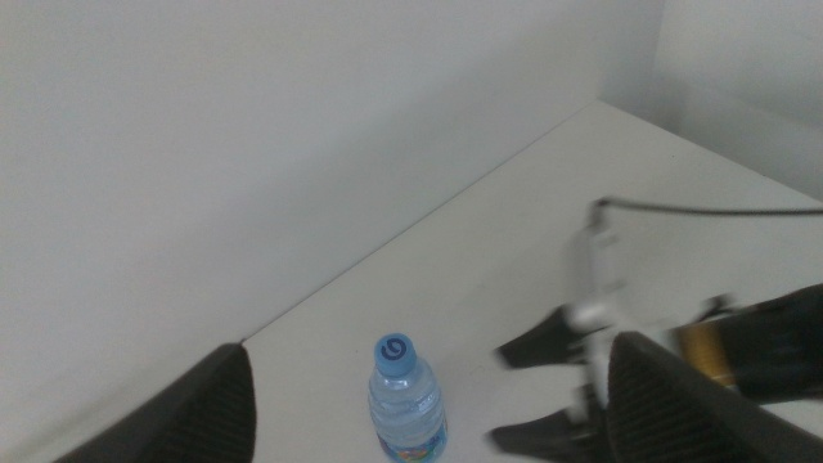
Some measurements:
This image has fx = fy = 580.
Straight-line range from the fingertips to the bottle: 38.0 cm.
